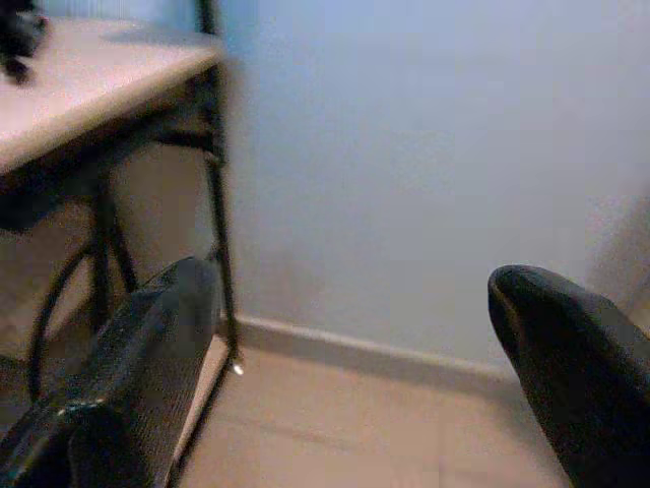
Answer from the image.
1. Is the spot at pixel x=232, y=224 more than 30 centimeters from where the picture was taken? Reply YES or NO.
YES.
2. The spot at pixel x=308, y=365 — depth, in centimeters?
95.6 centimeters.
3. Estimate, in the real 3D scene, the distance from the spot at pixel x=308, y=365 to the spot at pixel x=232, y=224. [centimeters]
39.3 centimeters.
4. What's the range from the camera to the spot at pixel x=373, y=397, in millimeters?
898 millimeters.
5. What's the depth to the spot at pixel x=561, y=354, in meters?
0.073 meters.
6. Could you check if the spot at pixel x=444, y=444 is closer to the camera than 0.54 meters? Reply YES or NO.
NO.
